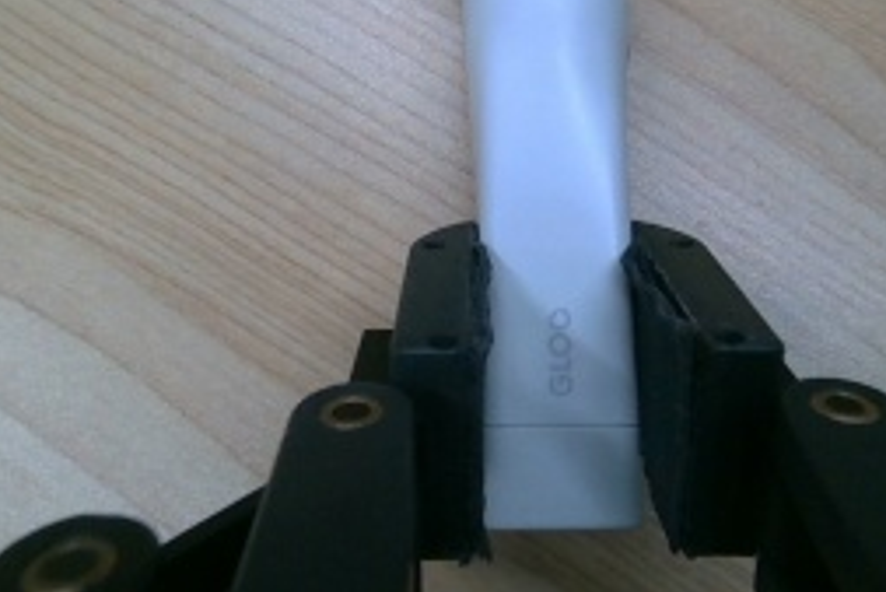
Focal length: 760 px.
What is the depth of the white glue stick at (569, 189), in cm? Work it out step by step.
Actual size ≈ 1.5 cm
Edge pixels: (482, 191), (626, 188)
Apparent size = √((626 - 482)² + (191 - 188)²) = 144 px
Depth = focal length × actual size / apparent size = 760 × 1.5 / 144 = 7.9 cm
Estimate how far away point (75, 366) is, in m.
0.110
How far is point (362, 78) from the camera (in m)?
0.123
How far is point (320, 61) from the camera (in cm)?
12.4
